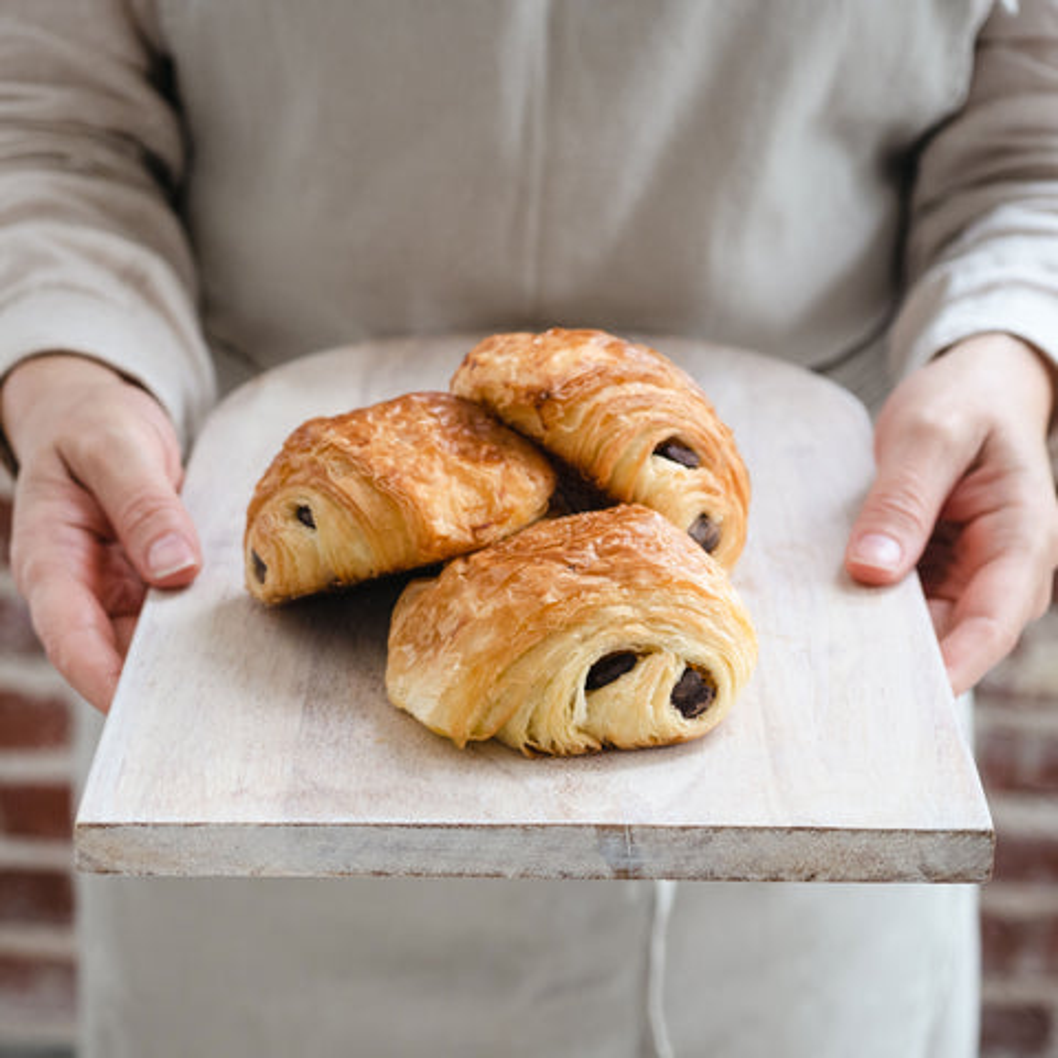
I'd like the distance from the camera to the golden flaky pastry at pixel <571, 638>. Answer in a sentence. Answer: The estimated depth of the golden flaky pastry at pixel <571, 638> from the camera is 670 millimetres.
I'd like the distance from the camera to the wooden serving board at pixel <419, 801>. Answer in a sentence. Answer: The estimated depth of the wooden serving board at pixel <419, 801> from the camera is 648 millimetres.
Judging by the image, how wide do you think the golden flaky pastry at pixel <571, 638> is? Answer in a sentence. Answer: The real-world width of the golden flaky pastry at pixel <571, 638> is close to 74 millimetres.
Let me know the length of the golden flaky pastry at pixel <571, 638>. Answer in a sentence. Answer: End to end, the golden flaky pastry at pixel <571, 638> spans about 113 millimetres.
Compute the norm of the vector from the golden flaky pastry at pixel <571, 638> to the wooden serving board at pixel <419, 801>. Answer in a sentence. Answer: The 3D distance between the golden flaky pastry at pixel <571, 638> and the wooden serving board at pixel <419, 801> comes to 70 millimetres.
